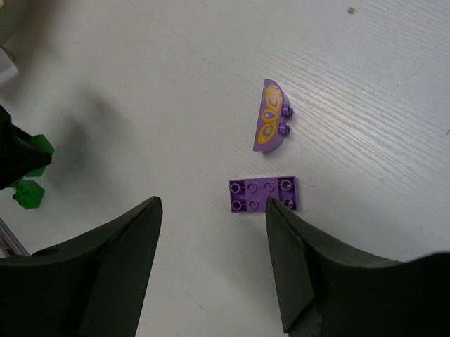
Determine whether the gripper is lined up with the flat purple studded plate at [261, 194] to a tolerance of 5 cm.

Nope

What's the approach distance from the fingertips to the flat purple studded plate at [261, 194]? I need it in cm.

6.3

